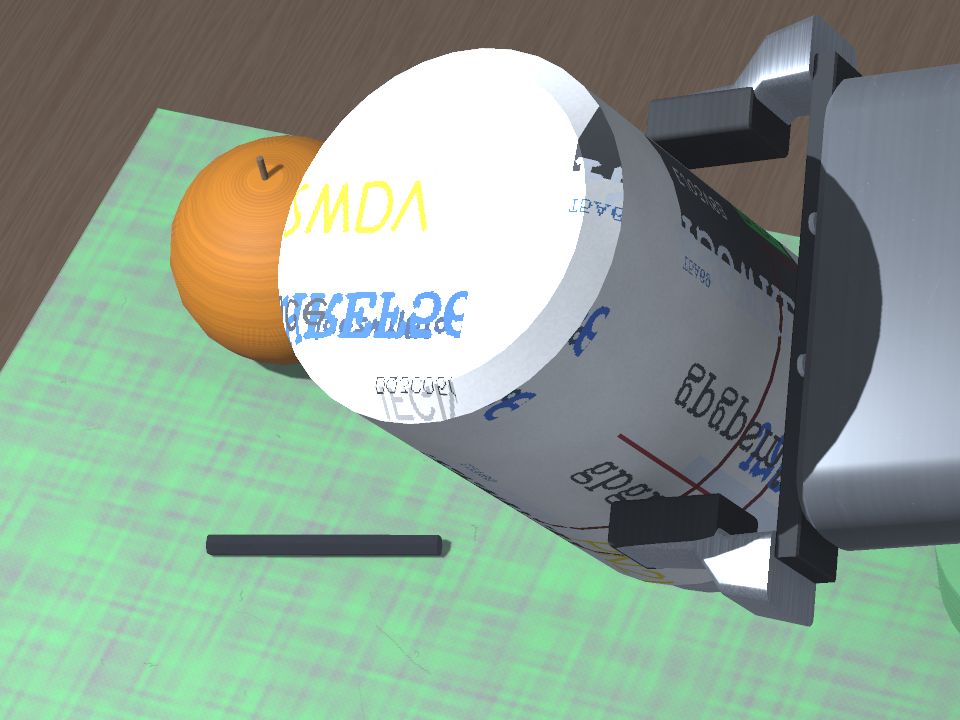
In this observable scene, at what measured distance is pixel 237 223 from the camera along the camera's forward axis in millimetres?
1381

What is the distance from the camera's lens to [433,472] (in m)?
1.389

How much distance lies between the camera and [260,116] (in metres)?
2.567

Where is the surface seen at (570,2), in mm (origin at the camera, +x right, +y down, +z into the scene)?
(59, -233, 2591)

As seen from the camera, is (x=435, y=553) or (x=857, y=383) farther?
(x=435, y=553)

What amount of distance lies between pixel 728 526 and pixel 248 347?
1.728 feet

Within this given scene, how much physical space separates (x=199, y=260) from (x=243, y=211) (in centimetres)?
2.4

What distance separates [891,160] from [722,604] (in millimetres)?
464

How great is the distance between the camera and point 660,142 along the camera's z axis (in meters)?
0.932

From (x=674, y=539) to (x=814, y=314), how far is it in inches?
2.34

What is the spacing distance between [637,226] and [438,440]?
0.065 metres

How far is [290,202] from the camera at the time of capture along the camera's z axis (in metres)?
1.381

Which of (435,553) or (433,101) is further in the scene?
(435,553)

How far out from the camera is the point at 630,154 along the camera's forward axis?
86.8cm

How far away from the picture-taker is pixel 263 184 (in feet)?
4.546

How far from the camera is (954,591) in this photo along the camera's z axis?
1295 mm

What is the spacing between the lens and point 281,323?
4.544 ft

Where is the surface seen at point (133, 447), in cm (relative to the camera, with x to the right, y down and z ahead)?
(-12.3, 3.1, 141.8)

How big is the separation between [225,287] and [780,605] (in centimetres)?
53.5

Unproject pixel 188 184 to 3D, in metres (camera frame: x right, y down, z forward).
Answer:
(-0.110, -0.066, 1.498)
